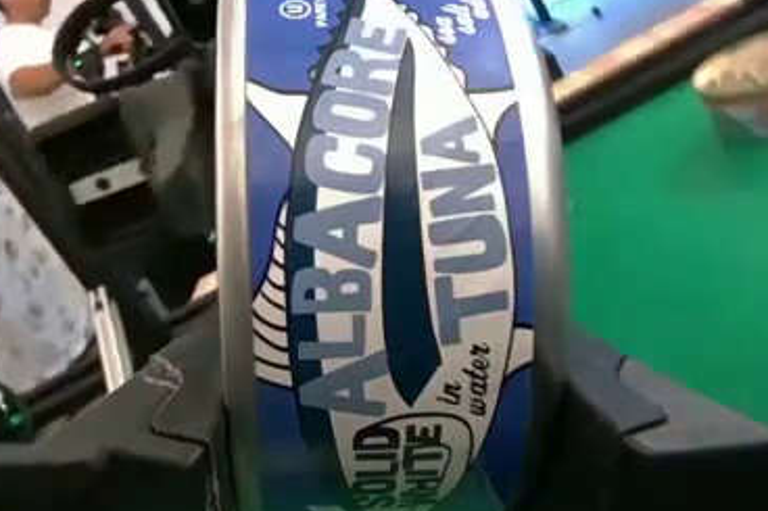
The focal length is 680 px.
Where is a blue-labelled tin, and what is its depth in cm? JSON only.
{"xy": [395, 286], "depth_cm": 6.3}
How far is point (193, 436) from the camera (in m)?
0.060
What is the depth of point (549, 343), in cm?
6.5
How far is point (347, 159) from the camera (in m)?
0.064
